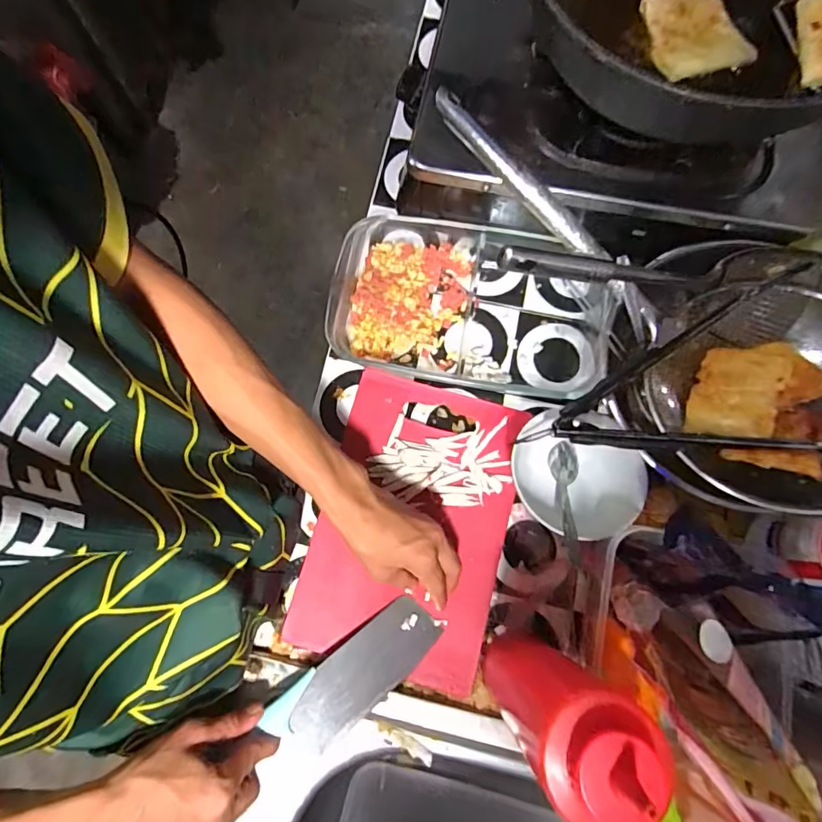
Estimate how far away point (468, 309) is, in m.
0.50
